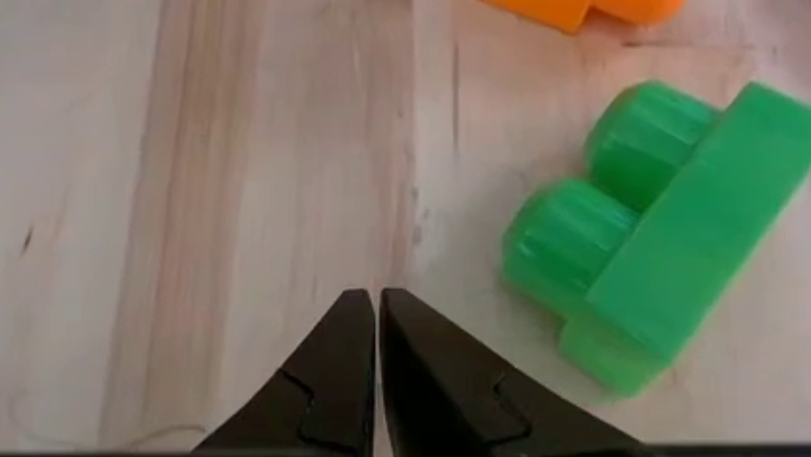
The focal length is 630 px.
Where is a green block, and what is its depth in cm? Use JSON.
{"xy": [631, 241], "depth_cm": 12.1}
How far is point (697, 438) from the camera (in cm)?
13.1
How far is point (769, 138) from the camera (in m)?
0.124
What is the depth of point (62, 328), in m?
0.151
